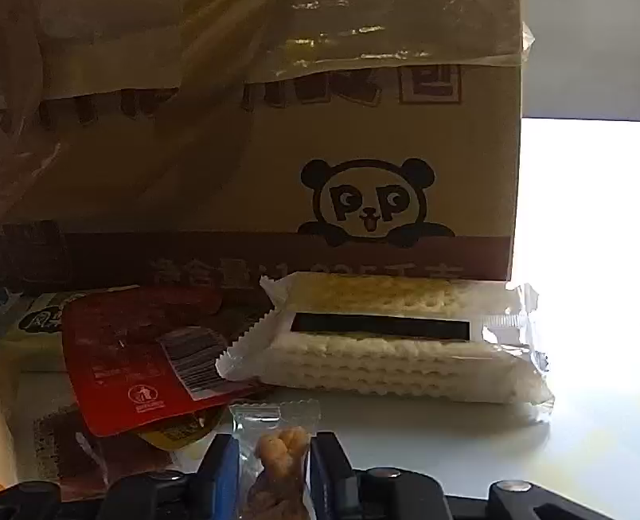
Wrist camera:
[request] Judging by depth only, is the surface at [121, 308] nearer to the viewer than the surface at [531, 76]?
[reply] Yes.
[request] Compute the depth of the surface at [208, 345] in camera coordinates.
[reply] About 21.6 centimetres.
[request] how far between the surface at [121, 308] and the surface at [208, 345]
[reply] About 4.0 centimetres.
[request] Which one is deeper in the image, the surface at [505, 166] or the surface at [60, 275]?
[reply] The surface at [60, 275].
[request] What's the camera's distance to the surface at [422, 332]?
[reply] About 19.0 centimetres.
